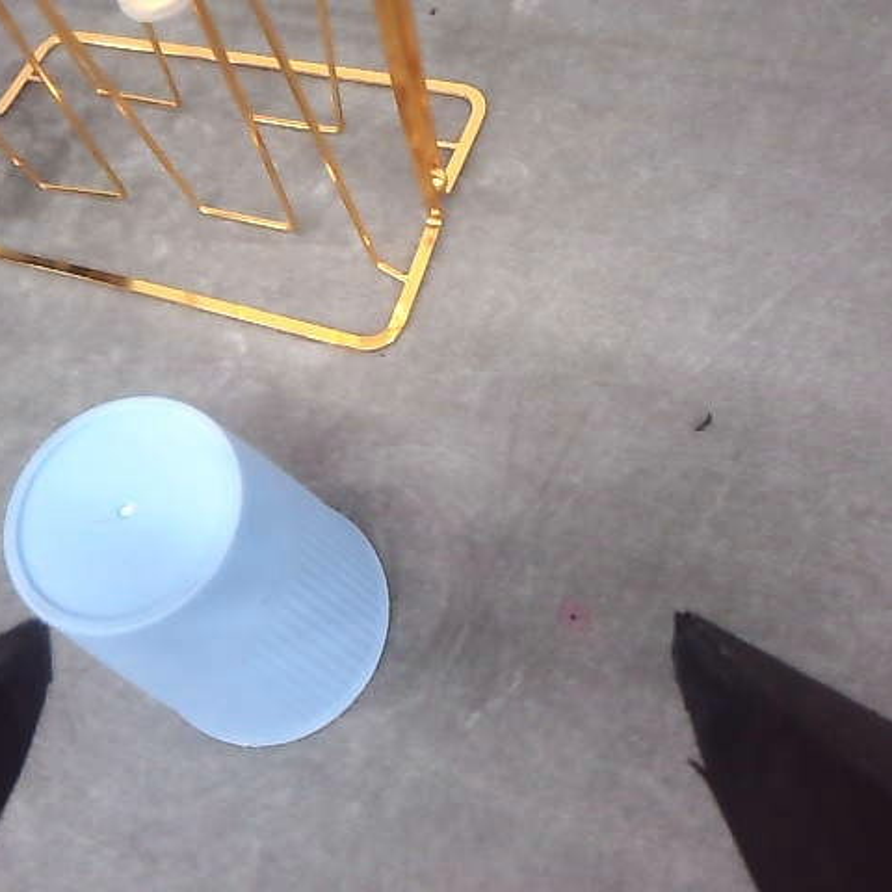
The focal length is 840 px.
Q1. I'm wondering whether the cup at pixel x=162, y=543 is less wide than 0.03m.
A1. No.

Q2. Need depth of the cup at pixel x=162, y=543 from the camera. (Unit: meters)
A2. 0.184m.

